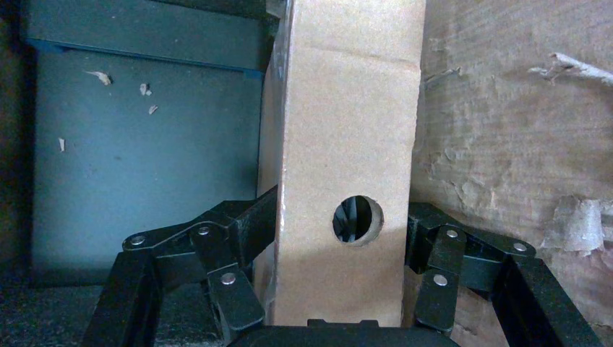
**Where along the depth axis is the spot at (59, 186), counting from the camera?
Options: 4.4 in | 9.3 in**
9.3 in

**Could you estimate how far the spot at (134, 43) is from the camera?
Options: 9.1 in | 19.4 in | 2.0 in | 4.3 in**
9.1 in

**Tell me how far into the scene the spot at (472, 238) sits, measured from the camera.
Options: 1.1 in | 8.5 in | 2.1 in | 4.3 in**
4.3 in

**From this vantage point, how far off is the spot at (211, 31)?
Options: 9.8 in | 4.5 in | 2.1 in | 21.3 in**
9.8 in

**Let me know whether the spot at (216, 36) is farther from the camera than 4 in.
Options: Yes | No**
Yes

